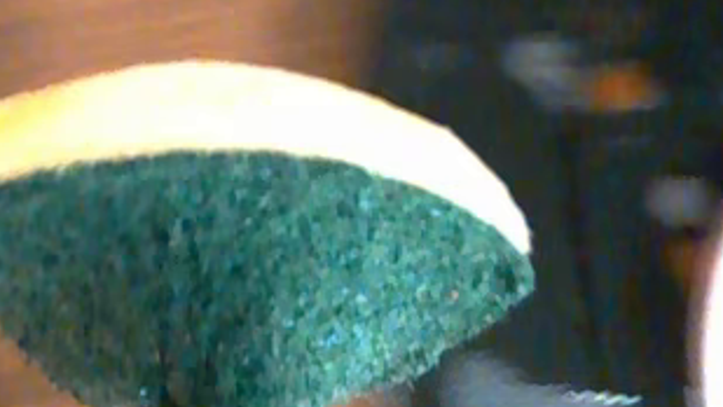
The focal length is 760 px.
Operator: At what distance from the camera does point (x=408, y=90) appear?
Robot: About 22.8 centimetres.
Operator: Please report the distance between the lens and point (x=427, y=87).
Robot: About 23.0 centimetres.
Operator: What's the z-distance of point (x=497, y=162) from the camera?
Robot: About 23.6 centimetres.
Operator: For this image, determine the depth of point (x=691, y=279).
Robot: About 25.0 centimetres.
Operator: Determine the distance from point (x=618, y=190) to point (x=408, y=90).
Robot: About 7.1 centimetres.
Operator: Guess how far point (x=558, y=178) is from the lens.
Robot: About 24.0 centimetres.
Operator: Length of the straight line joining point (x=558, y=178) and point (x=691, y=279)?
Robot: About 5.1 centimetres.
